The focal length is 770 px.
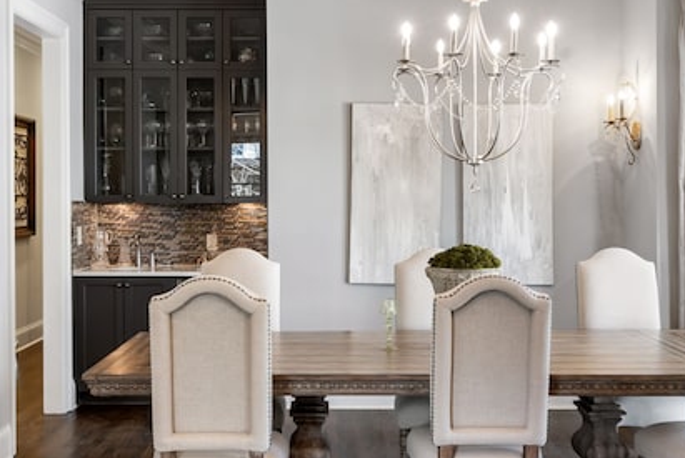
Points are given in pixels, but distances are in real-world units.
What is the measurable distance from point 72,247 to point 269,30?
1956mm

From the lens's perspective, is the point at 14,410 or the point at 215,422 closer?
the point at 215,422

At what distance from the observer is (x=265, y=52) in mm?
5338

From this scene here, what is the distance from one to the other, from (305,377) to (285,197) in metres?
2.43

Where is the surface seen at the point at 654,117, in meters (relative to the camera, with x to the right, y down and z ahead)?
(1.89, -0.68, 4.63)

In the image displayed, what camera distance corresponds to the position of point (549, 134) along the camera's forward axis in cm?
507

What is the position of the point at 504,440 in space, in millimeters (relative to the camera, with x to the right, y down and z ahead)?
(562, 734, 2694)

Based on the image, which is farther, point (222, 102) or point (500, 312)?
point (222, 102)

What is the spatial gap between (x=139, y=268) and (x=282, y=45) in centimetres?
182

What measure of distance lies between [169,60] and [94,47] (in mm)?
528

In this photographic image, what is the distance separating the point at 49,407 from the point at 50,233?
113 cm

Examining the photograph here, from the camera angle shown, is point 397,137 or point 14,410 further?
point 397,137

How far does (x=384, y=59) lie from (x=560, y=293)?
197cm

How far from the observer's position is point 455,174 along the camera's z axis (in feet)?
16.8

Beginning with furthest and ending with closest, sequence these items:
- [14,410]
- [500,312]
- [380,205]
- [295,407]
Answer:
[380,205]
[14,410]
[295,407]
[500,312]

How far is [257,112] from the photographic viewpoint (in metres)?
5.39

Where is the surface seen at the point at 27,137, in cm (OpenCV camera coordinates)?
(-298, -87, 726)

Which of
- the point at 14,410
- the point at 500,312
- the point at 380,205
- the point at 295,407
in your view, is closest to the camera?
the point at 500,312

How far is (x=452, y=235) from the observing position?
514 cm

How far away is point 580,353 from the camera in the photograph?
3134mm

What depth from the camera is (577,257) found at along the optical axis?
5146mm

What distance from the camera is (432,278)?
3.20m

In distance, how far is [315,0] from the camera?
200 inches
